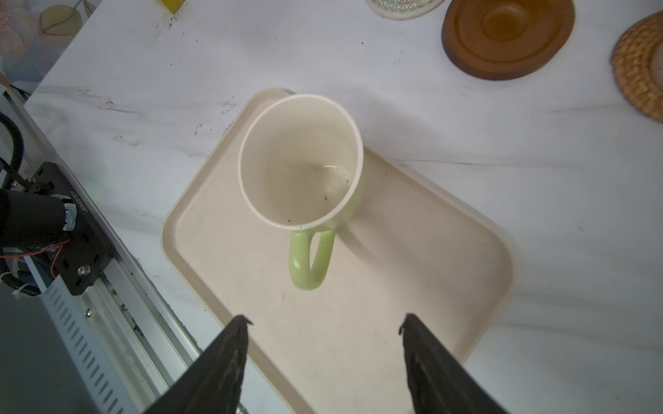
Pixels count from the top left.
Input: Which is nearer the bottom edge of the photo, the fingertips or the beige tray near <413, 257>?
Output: the fingertips
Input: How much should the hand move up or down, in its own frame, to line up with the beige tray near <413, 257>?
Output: down by 5.3 centimeters
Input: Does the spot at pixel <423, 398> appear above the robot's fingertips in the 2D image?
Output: no
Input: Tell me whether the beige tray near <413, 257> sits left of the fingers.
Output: no
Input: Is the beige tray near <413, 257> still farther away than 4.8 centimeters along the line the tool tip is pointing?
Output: yes
